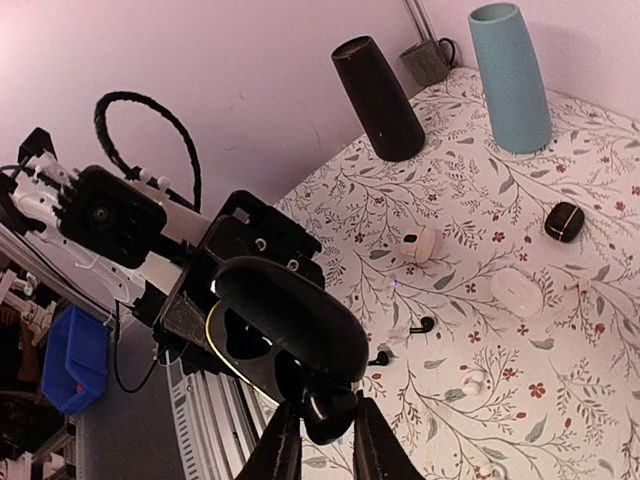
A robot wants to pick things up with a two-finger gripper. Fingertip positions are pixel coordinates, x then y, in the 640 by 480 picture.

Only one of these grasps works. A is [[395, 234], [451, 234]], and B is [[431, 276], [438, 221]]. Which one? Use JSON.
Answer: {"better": "A", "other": "slips"}

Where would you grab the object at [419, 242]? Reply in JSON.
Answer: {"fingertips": [[397, 258], [444, 235]]}

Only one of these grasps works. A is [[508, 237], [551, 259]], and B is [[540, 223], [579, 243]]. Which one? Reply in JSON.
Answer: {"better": "B", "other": "misses"}

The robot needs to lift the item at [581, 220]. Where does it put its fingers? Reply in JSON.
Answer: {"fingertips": [[534, 219], [594, 233]]}

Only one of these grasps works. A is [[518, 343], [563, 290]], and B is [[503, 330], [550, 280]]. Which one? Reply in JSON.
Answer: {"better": "B", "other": "misses"}

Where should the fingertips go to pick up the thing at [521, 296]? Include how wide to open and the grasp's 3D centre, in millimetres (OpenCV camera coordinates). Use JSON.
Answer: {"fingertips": [[498, 314], [532, 277]], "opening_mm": 59, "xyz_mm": [215, 64, 331]}

